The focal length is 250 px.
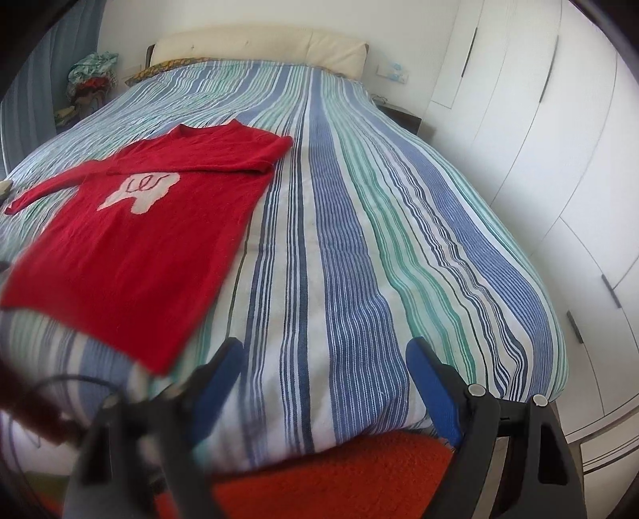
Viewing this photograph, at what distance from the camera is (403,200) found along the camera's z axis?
1.124 ft

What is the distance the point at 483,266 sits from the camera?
26.0cm

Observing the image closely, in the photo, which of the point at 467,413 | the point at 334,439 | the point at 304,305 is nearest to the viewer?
the point at 467,413

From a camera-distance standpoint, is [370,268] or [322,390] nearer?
[322,390]

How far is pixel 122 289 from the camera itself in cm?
16.0

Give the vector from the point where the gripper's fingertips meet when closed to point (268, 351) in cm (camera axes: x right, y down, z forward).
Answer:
(-3.8, 1.6, 3.0)

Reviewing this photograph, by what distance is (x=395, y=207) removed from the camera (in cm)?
32.4

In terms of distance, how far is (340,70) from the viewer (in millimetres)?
1212

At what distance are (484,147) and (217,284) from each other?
140.1 cm

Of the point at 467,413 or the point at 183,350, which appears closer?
the point at 467,413

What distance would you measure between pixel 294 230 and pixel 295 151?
0.238 meters

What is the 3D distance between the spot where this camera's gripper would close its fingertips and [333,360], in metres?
0.038

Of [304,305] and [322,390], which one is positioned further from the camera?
[304,305]

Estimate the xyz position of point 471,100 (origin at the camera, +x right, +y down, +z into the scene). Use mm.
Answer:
(888, -1048, 998)

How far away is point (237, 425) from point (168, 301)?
10.9 cm

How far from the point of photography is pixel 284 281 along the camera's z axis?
0.672 feet

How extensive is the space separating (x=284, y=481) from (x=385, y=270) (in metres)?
0.201

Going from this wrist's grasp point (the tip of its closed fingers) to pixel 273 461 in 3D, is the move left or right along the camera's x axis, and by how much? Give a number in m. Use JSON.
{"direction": "left", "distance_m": 0.031}

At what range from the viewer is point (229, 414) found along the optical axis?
125mm

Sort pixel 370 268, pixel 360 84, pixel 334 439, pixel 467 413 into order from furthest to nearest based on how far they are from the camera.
pixel 360 84
pixel 370 268
pixel 334 439
pixel 467 413

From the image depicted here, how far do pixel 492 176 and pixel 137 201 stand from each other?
4.397 ft

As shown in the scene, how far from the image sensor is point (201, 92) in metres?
0.940

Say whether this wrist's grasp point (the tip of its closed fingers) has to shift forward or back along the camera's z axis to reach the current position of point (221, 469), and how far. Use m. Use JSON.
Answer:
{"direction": "back", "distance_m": 0.024}

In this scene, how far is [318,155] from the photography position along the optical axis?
1.345 feet

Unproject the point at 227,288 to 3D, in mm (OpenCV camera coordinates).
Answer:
(-78, 11, 189)

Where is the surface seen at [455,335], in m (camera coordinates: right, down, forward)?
(0.108, 0.049, 0.179)

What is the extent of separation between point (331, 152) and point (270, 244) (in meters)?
0.285
